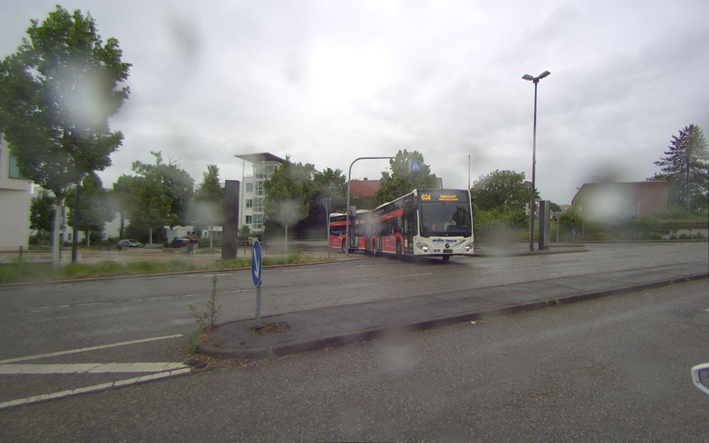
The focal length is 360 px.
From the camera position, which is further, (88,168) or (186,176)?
(186,176)

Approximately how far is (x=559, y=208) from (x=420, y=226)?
110 feet

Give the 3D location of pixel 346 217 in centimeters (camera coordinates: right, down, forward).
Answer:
(-71, -39, 2449)

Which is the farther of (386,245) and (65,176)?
(386,245)

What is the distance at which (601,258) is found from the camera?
53.4 feet

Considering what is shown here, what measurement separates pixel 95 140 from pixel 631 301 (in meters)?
16.4

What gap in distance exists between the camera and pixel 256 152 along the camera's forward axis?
68686mm

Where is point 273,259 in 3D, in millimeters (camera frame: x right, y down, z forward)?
(-3400, 1374, 14760)

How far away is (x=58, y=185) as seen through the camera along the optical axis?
1150cm

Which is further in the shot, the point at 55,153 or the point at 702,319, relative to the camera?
the point at 55,153

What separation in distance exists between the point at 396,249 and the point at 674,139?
248 ft

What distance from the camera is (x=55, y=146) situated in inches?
428

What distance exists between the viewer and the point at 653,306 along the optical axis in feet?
21.9

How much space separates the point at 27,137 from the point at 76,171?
5.00 ft

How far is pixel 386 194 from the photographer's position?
4364cm

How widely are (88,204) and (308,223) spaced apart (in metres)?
26.1

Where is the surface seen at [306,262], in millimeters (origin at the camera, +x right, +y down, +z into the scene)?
(-2110, 1522, 15073)

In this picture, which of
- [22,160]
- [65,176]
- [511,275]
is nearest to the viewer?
[511,275]

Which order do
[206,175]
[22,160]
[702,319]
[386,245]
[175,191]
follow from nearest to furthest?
[702,319] → [22,160] → [386,245] → [206,175] → [175,191]

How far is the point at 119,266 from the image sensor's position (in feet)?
36.2

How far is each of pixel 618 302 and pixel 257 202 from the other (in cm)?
7209

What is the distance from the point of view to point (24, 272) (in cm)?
1051

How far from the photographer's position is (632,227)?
3916cm
